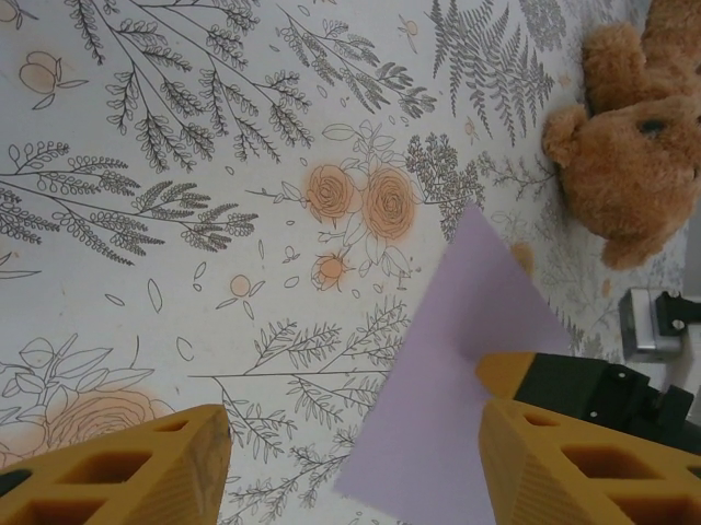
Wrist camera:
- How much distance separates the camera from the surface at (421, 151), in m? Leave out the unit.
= 0.254
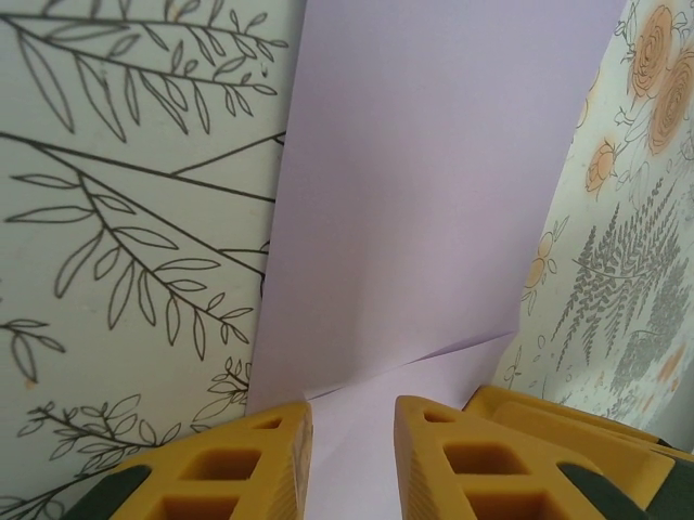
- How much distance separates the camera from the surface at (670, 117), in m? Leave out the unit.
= 0.172
